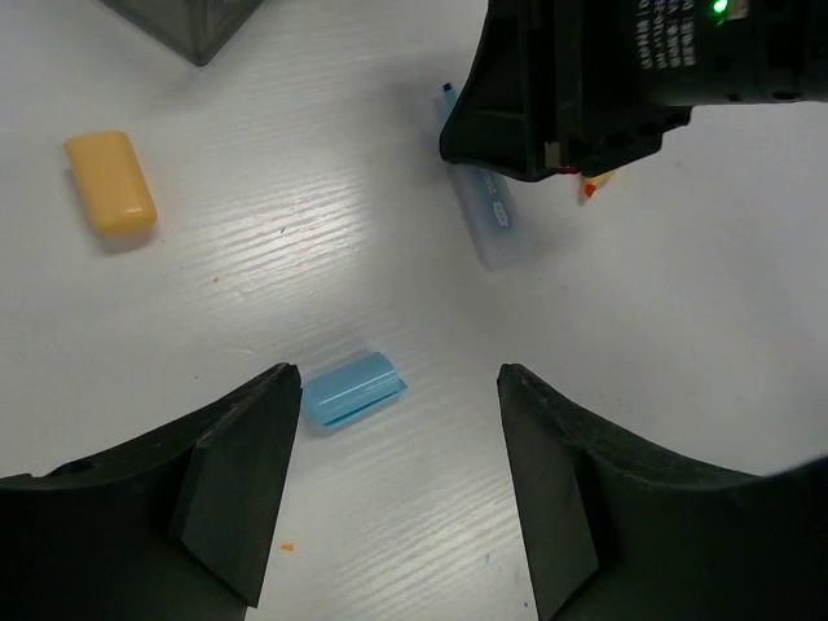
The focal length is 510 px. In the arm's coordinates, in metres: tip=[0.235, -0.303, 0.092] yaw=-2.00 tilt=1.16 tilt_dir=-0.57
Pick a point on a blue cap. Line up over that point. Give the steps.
Blue cap: at (343, 395)
Where the gripper would land: (354, 393)
Offset right in the image ≈ -0.004 m
Offset up in the image ≈ -0.001 m
Image right, in the arm's axes = (cos(yaw), sin(yaw)) = (cos(-2.00), sin(-2.00)) = (-0.416, -0.909)
Image up, in the arm's axes = (-sin(yaw), cos(yaw)) = (0.909, -0.416)
Move = offset right × image right + offset up × image up = -0.004 × (-0.416, -0.909) + (-0.001) × (0.909, -0.416) = (0.001, 0.004) m
Target = tip + move = (0.235, -0.303) + (0.001, 0.004) = (0.236, -0.299) m
Length of the move = √(0.001² + 0.004²) = 0.004 m
Lined up to begin with (within 0.02 m)? 0.004 < 0.02, so yes
